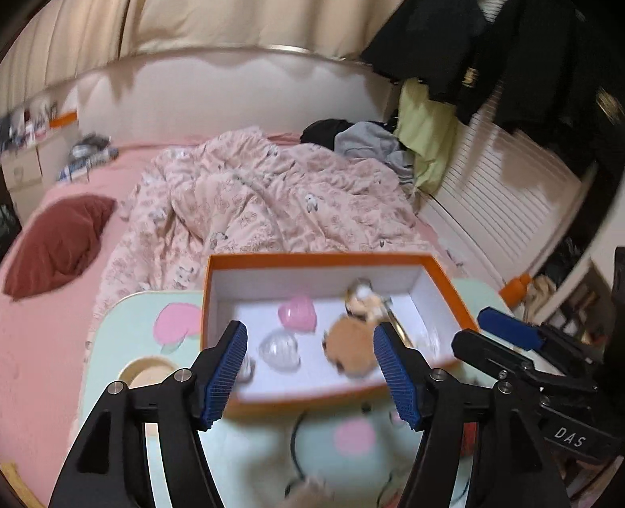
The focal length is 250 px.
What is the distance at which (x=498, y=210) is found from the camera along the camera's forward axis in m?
0.684

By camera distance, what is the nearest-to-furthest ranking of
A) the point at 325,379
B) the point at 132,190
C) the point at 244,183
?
the point at 325,379, the point at 244,183, the point at 132,190

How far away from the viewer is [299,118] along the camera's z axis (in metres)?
1.232

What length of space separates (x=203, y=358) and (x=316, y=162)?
1.085 m

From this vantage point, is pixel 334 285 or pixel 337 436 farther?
pixel 334 285

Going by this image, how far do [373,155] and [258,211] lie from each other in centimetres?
82.9

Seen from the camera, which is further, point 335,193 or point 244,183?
point 335,193

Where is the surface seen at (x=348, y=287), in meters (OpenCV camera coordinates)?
(0.040, 0.036, 0.269)

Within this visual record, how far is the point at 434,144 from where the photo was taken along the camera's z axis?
86.8 centimetres

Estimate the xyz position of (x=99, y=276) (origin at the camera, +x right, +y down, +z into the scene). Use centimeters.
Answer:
(-57.5, 5.4, 48.3)

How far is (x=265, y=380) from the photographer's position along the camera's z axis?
19.3cm

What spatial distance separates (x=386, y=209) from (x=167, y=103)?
47.88 inches

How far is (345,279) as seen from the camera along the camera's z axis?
26.1 cm

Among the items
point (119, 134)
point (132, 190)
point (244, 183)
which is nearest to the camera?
point (244, 183)

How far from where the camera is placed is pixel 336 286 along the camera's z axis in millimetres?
264

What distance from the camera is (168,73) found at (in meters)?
0.844

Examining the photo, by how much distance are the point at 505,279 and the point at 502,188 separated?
0.316 metres

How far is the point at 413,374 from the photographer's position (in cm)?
7.2

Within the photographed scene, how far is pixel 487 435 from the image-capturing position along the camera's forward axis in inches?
1.70

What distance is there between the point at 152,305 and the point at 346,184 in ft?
2.700

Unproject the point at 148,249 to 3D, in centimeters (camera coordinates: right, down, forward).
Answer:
(-41.1, -1.5, 52.5)

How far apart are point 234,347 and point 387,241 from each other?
670 mm
